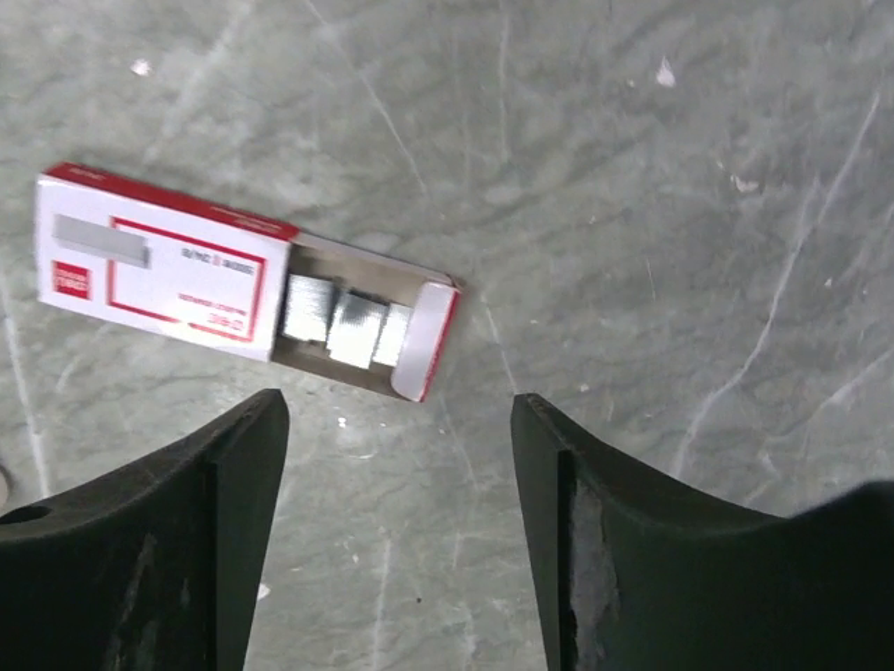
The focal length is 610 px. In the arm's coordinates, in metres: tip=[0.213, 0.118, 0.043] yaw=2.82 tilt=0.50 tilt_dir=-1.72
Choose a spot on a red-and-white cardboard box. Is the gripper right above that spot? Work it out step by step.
Red-and-white cardboard box: at (161, 262)
Where the gripper would land: (411, 361)
Error right in the picture ≈ -0.068 m
Error up in the picture ≈ 0.030 m
Picture right, in the arm's axes = (cos(yaw), sin(yaw)) = (cos(2.82), sin(2.82)) = (-0.949, 0.316)
Picture up, in the arm's axes = (-sin(yaw), cos(yaw)) = (-0.316, -0.949)
Move = error right * picture right + error up * picture up = -0.068 * (-0.949, 0.316) + 0.030 * (-0.316, -0.949) = (0.055, -0.050) m
Target = tip + move = (0.213, 0.118) + (0.055, -0.050) = (0.268, 0.068) m
Length of the move = sqrt(0.055^2 + (-0.050)^2) = 0.074 m
Lined up (within 0.02 m)? 0.074 >= 0.02, so no
